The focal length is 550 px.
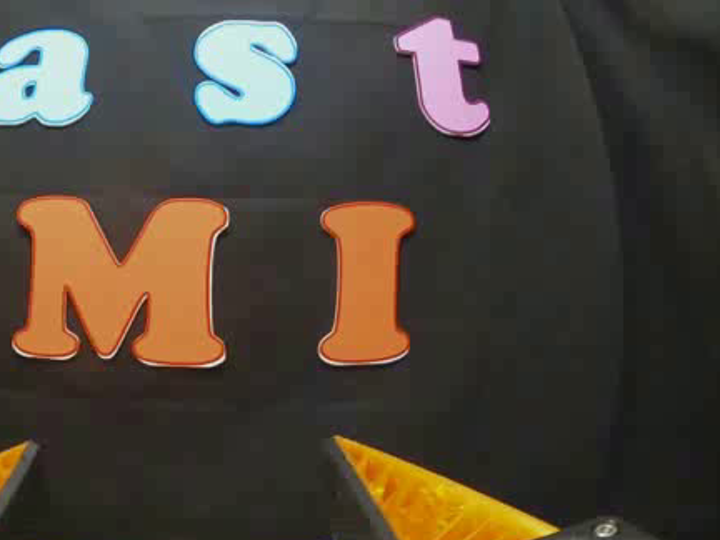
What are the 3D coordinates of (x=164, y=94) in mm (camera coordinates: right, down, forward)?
(-348, -373, 909)

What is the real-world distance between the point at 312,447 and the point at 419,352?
0.25 metres

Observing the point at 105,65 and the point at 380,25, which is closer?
the point at 105,65

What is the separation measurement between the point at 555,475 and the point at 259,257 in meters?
0.76

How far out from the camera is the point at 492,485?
933mm

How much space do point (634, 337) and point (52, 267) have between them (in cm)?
112.2

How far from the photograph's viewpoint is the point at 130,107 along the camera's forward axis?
88.9 cm

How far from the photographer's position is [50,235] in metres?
0.81

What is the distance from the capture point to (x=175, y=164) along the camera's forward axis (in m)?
0.89

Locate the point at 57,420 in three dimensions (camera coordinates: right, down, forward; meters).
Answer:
(-0.477, 0.303, 0.774)

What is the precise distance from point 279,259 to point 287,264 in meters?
0.02

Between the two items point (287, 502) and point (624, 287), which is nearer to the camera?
point (287, 502)

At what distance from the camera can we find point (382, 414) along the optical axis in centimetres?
90.9

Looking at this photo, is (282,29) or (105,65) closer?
(105,65)

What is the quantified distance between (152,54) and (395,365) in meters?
0.80

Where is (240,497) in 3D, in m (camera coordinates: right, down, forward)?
(-0.169, 0.439, 0.829)

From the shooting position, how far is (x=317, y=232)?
0.93 meters

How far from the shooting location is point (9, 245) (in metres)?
0.79

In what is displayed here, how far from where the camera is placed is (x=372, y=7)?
1064 millimetres

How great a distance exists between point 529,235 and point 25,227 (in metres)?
0.93

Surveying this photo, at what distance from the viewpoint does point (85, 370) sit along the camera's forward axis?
799 mm
